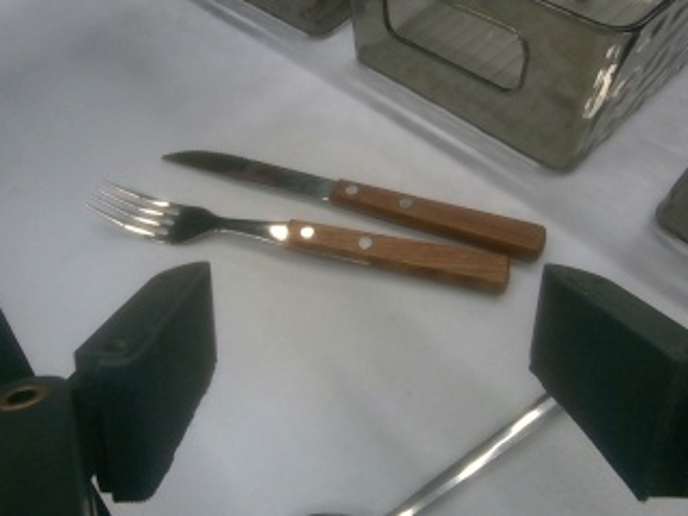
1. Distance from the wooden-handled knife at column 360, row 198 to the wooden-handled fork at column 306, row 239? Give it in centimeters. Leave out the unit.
3.4
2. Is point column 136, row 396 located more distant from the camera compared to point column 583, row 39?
No
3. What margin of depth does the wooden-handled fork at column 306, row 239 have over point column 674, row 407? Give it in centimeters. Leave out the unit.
14.2
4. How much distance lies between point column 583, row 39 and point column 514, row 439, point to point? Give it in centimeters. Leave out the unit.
14.7
